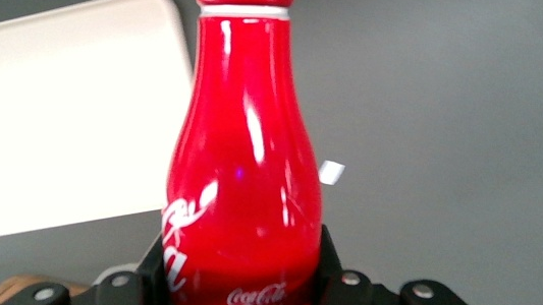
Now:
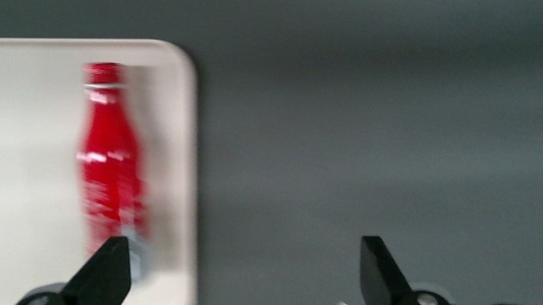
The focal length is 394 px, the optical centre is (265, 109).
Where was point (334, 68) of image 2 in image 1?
out of view
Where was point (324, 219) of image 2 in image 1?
hidden
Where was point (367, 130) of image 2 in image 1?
[311, 25]
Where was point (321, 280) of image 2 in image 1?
hidden
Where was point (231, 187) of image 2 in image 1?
hidden
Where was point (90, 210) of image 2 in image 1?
hidden
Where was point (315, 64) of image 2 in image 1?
out of view
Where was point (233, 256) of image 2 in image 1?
hidden
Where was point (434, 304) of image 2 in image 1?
on the gripper
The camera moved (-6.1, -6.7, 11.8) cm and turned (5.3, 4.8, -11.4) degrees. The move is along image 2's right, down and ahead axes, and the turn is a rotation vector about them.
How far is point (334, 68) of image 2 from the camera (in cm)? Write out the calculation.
In image 1: out of view, so can't triangulate
Depth by eye: about 35.0 cm
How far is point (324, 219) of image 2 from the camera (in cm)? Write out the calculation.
In image 1: hidden, so can't triangulate
Depth by eye: about 35.6 cm
